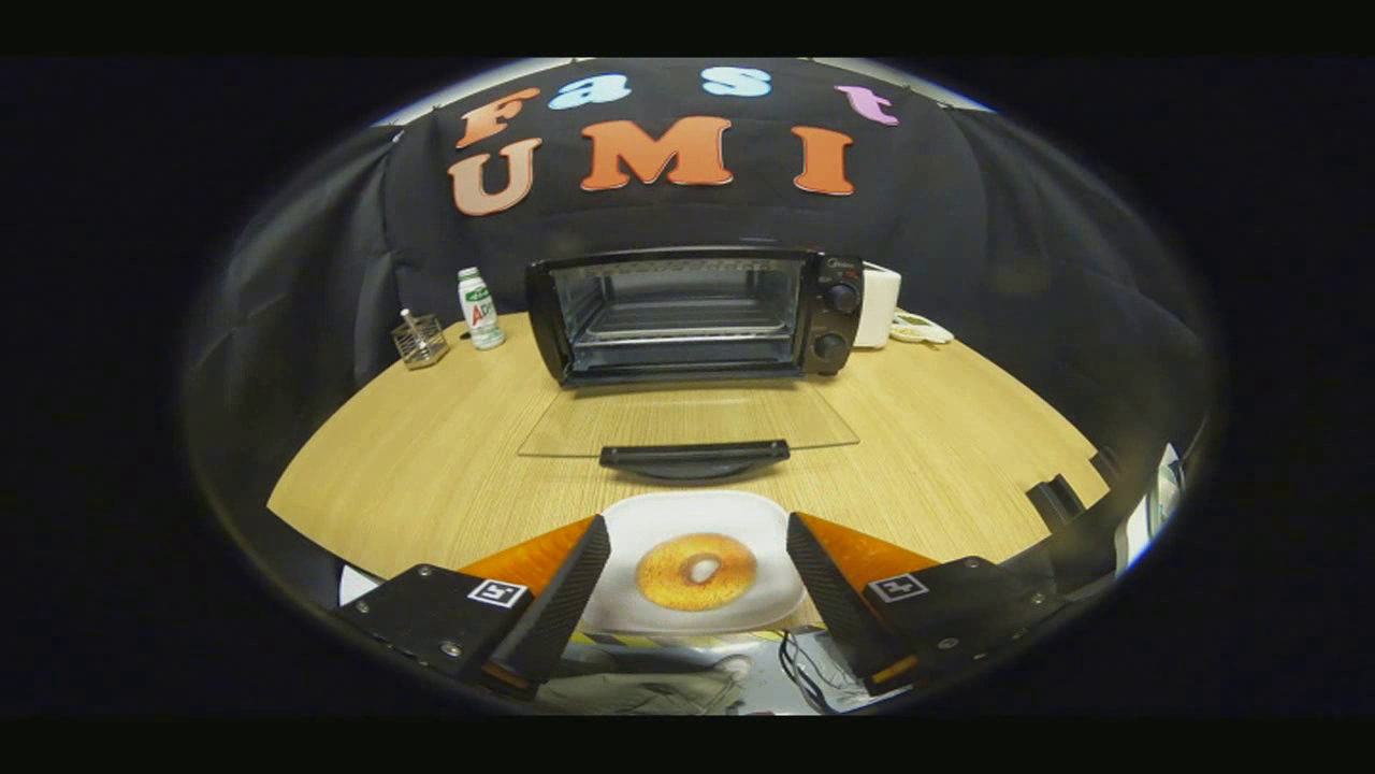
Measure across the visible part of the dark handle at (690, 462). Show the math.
Real size ≈ 14.3 cm
Opposite edges: (602, 466), (789, 458)
Size in the image = √((789 - 602)² + (466 - 458)²) = 187 px
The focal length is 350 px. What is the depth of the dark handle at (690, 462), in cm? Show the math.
Distance = focal length · real size / size in the image = 350 · 14.3 / 187 = 26.8 cm
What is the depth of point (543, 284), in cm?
32.2
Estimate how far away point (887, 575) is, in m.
0.081
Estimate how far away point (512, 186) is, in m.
0.707
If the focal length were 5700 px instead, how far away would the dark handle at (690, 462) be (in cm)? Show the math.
Distance = focal length · real size / size in the image = 5700 · 14.3 / 187 = 435.9 cm
